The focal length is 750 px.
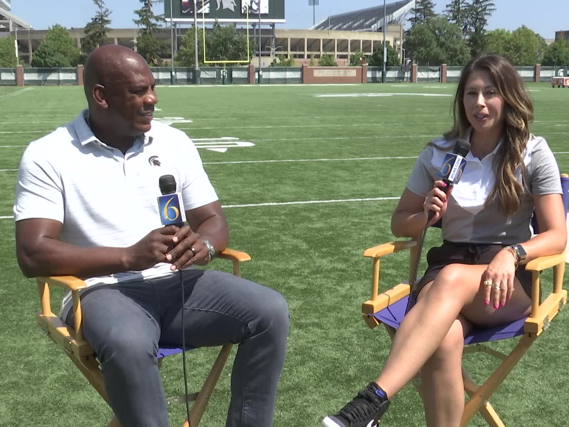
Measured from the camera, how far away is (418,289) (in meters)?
3.00

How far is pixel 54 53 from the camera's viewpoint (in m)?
74.4

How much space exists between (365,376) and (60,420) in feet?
4.56

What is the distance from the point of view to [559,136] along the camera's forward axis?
14.3 metres

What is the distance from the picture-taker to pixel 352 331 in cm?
417

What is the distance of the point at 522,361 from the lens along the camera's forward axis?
147 inches

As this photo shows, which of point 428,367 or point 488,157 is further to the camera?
point 488,157

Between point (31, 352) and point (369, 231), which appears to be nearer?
point (31, 352)

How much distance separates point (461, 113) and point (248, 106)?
22.5 metres

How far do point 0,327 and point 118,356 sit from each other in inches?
86.6

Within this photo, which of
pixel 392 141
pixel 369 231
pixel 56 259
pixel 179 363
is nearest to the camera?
pixel 56 259

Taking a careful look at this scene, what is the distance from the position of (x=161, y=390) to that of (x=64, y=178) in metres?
0.84

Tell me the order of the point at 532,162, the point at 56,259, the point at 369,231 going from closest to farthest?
the point at 56,259, the point at 532,162, the point at 369,231

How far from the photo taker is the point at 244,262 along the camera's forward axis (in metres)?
5.73

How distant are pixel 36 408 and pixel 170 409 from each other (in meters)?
0.57

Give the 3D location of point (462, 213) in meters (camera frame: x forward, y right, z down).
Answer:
(3.08, 0.73, 0.00)

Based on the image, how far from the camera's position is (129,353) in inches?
92.1

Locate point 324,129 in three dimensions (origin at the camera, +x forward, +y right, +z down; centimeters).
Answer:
(1618, 85, -181)

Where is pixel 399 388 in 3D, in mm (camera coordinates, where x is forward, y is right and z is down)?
(2554, 389, 592)

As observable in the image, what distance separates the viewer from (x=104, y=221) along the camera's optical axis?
2740 millimetres

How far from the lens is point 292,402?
3.30 meters

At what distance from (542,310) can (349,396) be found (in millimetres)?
1037

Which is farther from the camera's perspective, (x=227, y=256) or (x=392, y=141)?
(x=392, y=141)
